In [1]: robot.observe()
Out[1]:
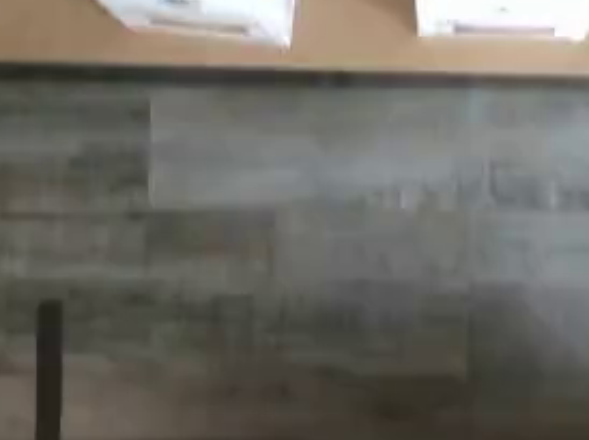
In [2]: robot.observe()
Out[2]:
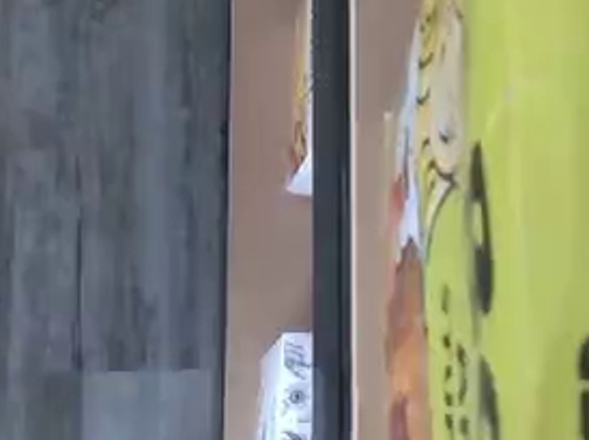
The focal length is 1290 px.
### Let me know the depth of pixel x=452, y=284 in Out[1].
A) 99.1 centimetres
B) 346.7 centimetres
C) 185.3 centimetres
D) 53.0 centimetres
A) 99.1 centimetres

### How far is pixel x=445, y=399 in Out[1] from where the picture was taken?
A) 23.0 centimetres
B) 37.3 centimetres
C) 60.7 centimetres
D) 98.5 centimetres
D) 98.5 centimetres

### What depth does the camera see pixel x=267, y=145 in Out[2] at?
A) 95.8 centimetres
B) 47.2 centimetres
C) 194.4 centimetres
A) 95.8 centimetres

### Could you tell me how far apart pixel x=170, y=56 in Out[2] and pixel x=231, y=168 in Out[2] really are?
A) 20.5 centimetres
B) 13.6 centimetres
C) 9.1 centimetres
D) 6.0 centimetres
B) 13.6 centimetres

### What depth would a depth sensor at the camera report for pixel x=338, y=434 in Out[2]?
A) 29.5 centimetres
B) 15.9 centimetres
A) 29.5 centimetres

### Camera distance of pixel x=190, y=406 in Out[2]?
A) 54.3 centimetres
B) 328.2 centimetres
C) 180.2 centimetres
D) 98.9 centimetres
D) 98.9 centimetres

